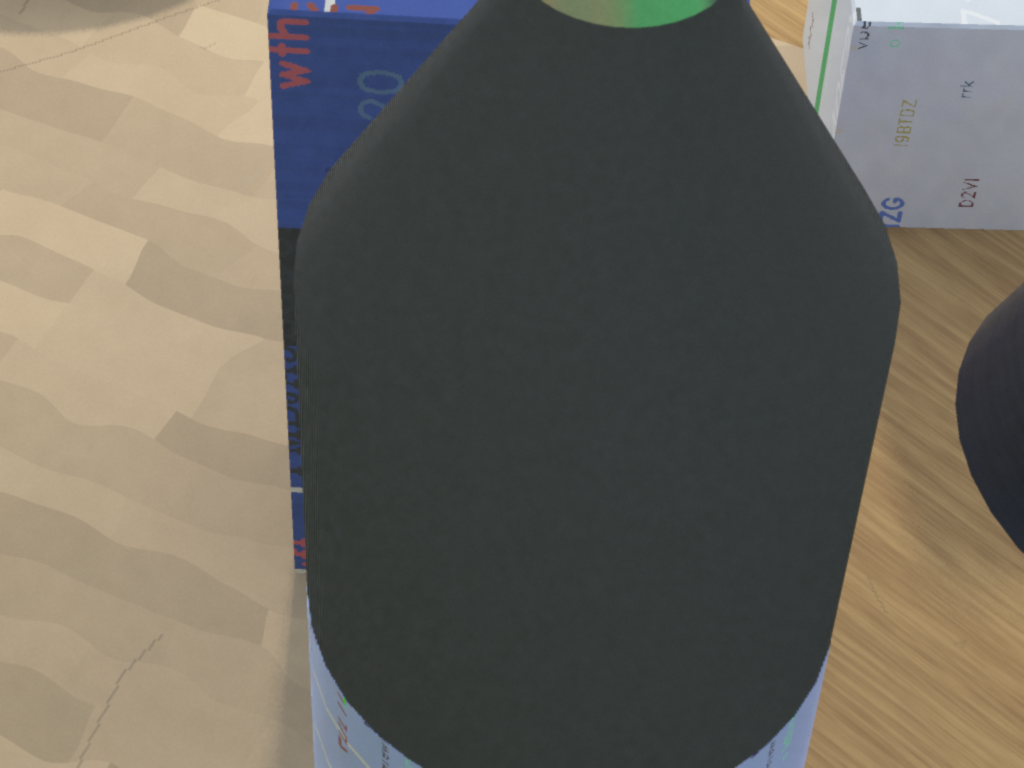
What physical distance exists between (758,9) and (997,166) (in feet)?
0.33

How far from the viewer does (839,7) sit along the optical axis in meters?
0.70

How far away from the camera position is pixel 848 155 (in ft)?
2.31

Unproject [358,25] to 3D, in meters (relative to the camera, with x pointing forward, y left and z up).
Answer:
(0.512, 0.028, 0.066)

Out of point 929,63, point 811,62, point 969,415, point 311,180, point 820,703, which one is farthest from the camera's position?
point 811,62

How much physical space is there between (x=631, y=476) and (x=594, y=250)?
0.107 feet

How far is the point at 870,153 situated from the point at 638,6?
1.218ft

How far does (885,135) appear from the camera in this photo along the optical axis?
699mm

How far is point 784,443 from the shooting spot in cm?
37.8

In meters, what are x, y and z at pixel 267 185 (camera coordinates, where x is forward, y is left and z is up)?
(0.728, 0.064, 0.052)

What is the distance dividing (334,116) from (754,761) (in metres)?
0.16

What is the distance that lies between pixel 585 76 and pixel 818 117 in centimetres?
5.0

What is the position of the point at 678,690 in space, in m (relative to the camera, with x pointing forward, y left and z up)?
(0.412, -0.025, -0.046)

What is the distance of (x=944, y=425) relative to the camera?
0.69 metres

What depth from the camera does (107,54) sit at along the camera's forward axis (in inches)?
29.80

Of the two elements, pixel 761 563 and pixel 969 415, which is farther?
pixel 969 415

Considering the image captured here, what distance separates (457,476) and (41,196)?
371 mm

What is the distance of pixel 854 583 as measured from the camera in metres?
0.65

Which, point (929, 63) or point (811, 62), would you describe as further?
point (811, 62)

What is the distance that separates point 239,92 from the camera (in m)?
0.75

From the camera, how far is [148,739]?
24.41 inches

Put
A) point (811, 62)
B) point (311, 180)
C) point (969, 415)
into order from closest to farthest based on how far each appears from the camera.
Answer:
1. point (969, 415)
2. point (311, 180)
3. point (811, 62)

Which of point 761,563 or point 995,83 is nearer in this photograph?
point 761,563
